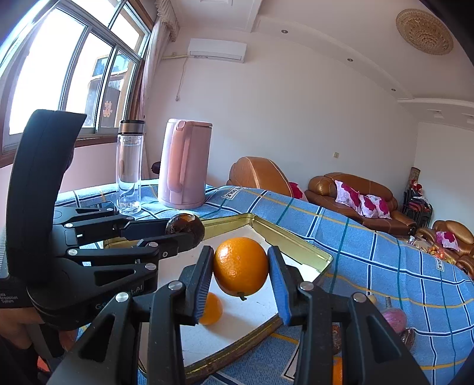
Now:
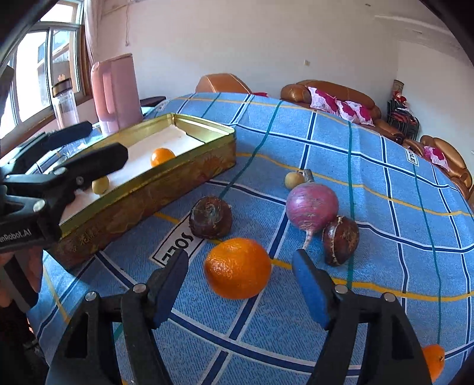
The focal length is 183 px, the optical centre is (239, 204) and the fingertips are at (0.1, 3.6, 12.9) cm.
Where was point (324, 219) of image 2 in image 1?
[400, 332]
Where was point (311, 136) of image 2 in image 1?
[372, 257]
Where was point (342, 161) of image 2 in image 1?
[393, 279]
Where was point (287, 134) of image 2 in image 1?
[355, 254]
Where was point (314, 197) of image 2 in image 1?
[397, 320]
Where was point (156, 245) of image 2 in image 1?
[285, 364]
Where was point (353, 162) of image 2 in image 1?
[401, 278]
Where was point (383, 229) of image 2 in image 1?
[421, 329]
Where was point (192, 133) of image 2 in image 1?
[273, 241]
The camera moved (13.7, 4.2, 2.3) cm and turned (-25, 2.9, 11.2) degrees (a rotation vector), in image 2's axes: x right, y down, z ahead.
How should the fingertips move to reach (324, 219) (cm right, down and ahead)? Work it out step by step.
Match in image 1: (400, 332)
Lens distortion: too large to triangulate
Depth ~ 14.3 cm
Right of the camera ~ 7.2 cm
Down from the camera ~ 1.3 cm
Offset = (right, down, depth) - fingertips = (7.2, 1.3, 14.3) - (0.1, 3.6, 12.9) = (7.1, -2.3, 1.4) cm
Is that point where the fingertips would close? no
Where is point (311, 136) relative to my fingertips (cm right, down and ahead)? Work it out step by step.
Match in image 1: (372, 257)
Lens distortion: too large to triangulate
Depth ~ 29.0 cm
Right of the camera ~ 12.8 cm
Down from the camera ~ -12.0 cm
Offset = (right, down, depth) - fingertips = (12.8, -12.0, 29.0) - (0.1, 3.6, 12.9) = (12.7, -15.6, 16.1) cm
Is that point where the fingertips would close? no
